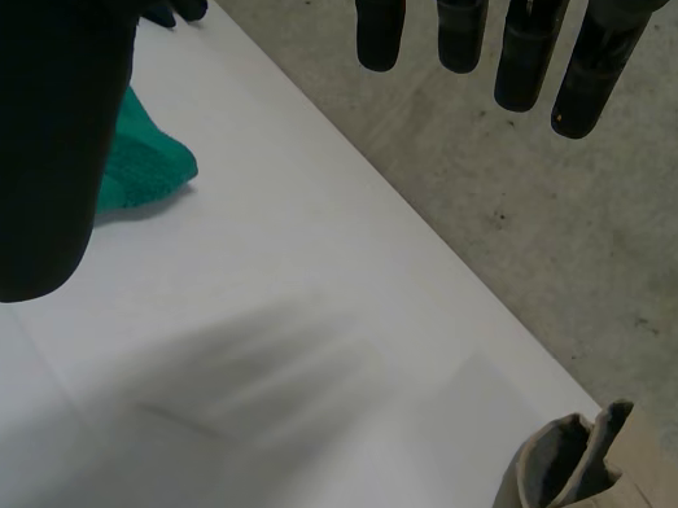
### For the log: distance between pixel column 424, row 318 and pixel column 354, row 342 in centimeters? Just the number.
12.1

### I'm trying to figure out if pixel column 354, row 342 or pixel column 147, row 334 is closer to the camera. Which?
pixel column 147, row 334

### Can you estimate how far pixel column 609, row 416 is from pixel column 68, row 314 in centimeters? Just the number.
35.6

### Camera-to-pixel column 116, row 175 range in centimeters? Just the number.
28.3

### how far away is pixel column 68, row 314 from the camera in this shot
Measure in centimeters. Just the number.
22.8

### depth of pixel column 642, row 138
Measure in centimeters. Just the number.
55.8

